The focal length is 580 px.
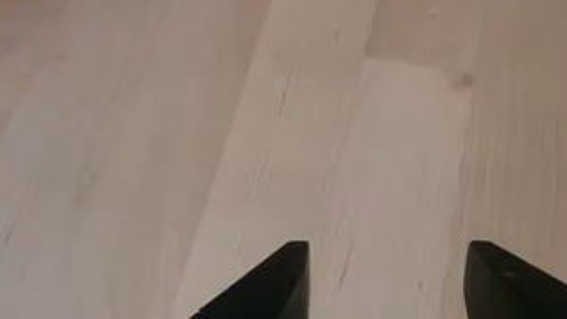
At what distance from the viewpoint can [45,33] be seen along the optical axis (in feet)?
0.895

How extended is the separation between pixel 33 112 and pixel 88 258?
0.073 metres

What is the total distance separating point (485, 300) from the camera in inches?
3.51

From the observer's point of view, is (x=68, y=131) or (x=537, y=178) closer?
(x=537, y=178)

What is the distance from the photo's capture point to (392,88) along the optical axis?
242mm

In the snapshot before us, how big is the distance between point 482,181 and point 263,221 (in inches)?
3.38

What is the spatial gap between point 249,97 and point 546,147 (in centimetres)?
12.3

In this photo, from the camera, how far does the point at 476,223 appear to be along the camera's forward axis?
213 mm

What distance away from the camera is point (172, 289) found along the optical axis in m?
0.214

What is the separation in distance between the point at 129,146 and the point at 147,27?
0.196 feet

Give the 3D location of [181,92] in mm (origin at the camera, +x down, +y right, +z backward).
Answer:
(-28, -43, -251)

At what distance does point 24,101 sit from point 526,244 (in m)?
0.214

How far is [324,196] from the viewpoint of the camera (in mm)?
224

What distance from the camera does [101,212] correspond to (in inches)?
9.09

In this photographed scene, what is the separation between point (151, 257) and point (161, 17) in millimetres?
113

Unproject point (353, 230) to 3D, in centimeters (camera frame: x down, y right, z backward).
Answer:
(2.7, 2.7, -21.7)

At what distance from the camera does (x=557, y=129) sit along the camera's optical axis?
0.226m

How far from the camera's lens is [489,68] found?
241 mm

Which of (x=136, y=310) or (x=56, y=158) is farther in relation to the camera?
(x=56, y=158)

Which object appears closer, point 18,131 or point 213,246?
point 213,246

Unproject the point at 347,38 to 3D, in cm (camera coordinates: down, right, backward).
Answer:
(-5.3, 2.9, -25.5)
